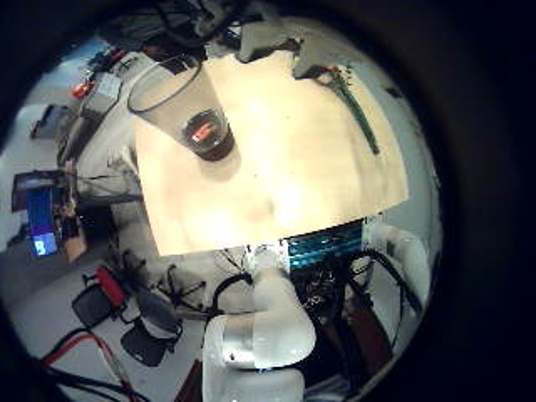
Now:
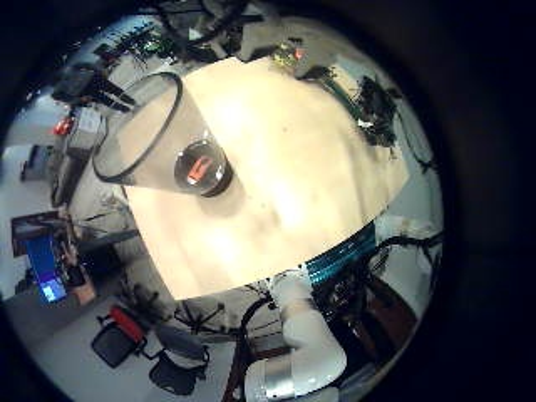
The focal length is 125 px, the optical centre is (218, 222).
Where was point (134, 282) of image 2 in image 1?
[125, 247]
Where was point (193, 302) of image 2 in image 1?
[177, 275]
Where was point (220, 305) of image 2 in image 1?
[202, 282]
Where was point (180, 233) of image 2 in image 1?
[177, 190]
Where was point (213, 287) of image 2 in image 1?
[199, 245]
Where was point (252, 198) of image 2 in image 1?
[247, 168]
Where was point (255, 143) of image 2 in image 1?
[260, 123]
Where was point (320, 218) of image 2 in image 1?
[307, 200]
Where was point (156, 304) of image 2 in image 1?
[142, 272]
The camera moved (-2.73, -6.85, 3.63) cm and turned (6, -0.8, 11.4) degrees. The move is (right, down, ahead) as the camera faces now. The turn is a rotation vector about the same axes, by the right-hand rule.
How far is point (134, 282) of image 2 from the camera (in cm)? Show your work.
Same point in image 1: (125, 247)
Lens distortion: too large to triangulate
Depth ≈ 145.3 cm
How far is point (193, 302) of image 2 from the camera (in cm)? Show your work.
Same point in image 1: (177, 275)
Lens distortion: too large to triangulate
Depth ≈ 126.9 cm
